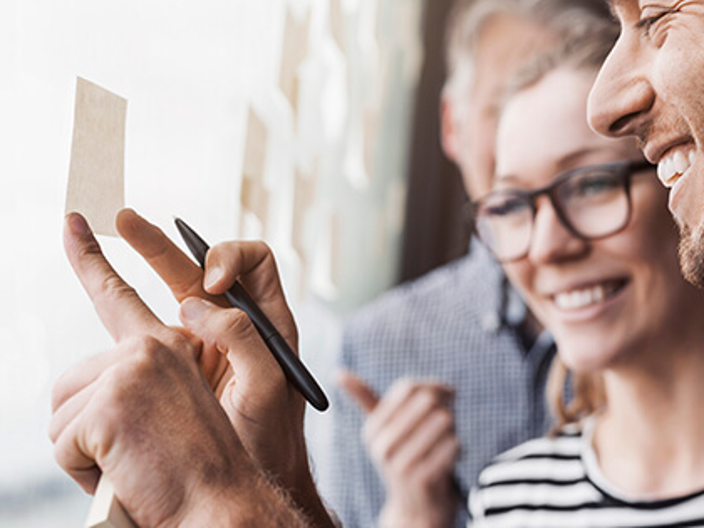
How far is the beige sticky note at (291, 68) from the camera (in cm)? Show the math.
Opposite edges: (306, 13), (296, 115)
Real size ≈ 14.3 cm
Size in the image = √((306 − 296)² + (115 − 13)²) = 102 px
Focal length ≈ 930 px
Distance = focal length × real size ÷ size in the image = 930 × 14.3 ÷ 102 = 130.4 cm
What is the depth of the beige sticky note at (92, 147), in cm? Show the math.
Opposite edges: (103, 86), (92, 233)
Real size ≈ 11.1 cm
Size in the image = √((103 − 92)² + (233 − 86)²) = 147 px
Distance = focal length × real size ÷ size in the image = 930 × 11.1 ÷ 147 = 70.2 cm
